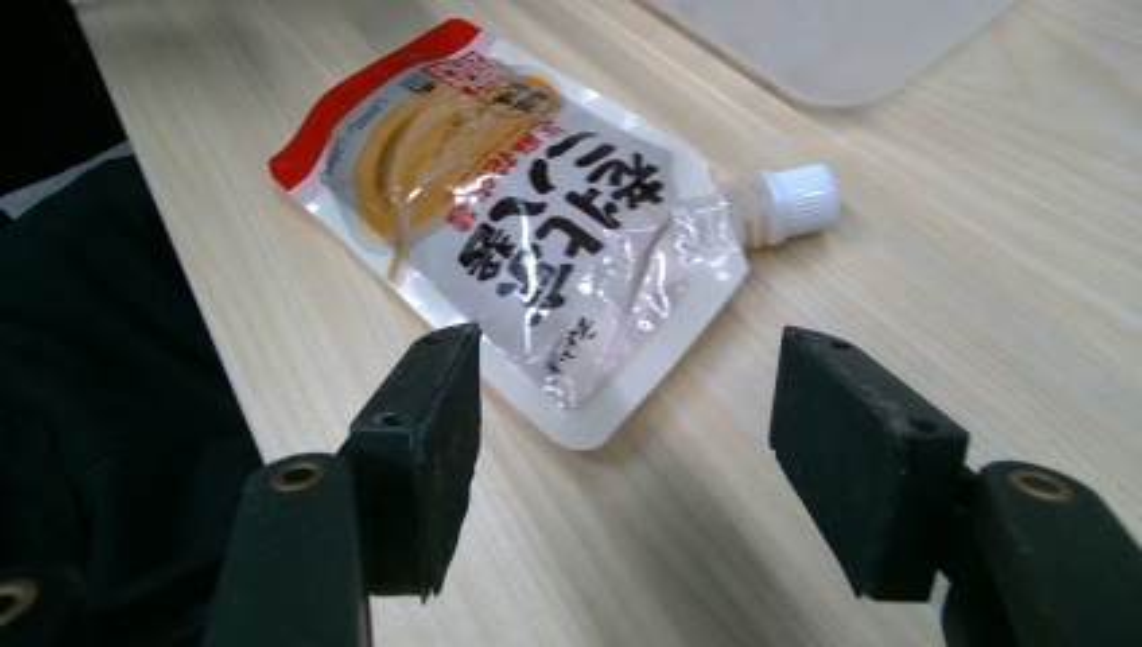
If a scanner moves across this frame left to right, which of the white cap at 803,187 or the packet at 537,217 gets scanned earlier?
The packet.

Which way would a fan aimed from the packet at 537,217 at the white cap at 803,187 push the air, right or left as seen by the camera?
Right.

